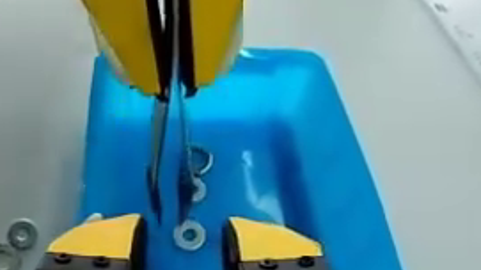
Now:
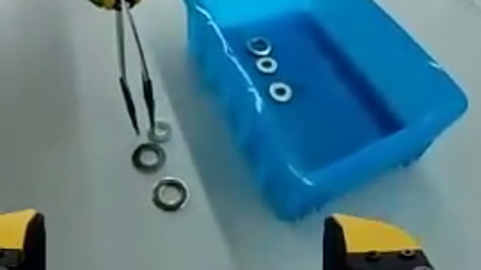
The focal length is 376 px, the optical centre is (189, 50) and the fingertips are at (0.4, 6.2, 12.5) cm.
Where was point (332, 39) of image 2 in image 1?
[300, 168]
